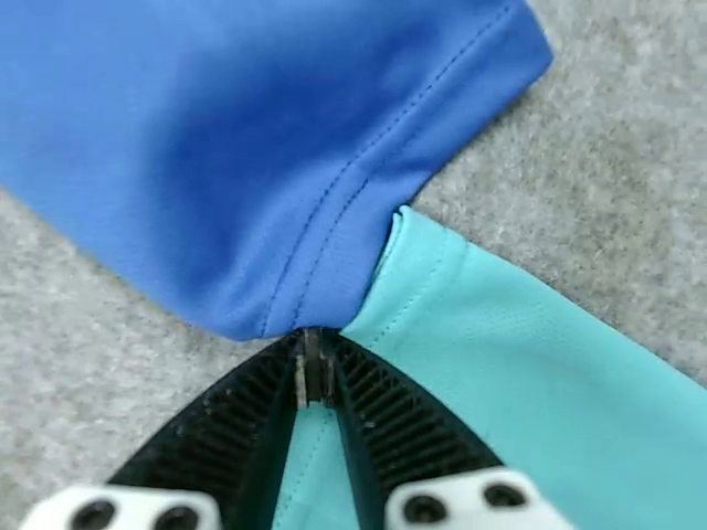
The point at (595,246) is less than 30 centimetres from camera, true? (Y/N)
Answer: Y
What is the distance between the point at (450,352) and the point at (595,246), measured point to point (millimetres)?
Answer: 54
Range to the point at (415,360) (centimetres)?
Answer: 13.1
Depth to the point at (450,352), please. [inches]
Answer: 5.2
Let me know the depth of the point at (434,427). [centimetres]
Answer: 9.1
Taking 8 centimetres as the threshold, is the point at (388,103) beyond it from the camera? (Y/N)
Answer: Y
